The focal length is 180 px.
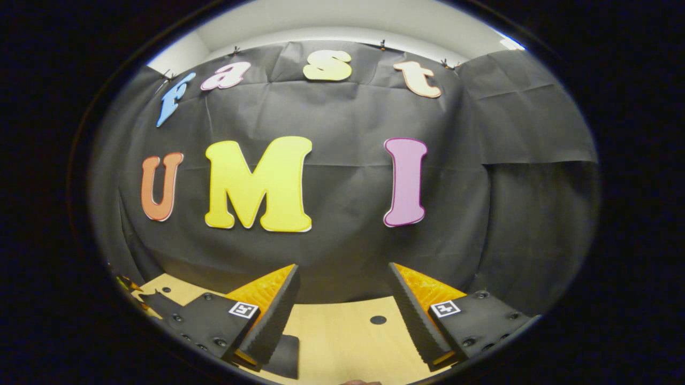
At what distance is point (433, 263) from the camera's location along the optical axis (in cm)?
57.5

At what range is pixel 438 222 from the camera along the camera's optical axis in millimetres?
568

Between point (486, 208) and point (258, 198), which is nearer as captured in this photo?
point (258, 198)

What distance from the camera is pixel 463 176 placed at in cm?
56.8

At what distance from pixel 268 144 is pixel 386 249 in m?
0.553

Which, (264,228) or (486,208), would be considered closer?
(264,228)

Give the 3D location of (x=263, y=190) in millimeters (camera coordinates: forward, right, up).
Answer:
(482, -242, 23)

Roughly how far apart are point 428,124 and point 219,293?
1.130 meters

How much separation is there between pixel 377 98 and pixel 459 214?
0.618m

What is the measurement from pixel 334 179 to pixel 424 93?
596 millimetres

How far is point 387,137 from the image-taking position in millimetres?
539

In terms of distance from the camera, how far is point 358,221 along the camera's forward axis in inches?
20.63

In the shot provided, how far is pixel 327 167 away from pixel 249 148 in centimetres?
26.7

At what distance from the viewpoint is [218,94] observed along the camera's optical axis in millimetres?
429

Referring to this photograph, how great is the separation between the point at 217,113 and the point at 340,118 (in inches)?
18.71

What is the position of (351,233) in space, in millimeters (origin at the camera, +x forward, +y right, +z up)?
(524, 27, -132)

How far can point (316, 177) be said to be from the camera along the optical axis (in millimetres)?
509

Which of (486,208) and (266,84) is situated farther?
(486,208)

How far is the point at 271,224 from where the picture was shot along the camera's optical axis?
49.0 centimetres

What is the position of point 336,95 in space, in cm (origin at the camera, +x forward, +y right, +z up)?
(54.0, -2.6, 42.9)

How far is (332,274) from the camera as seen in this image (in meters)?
0.535
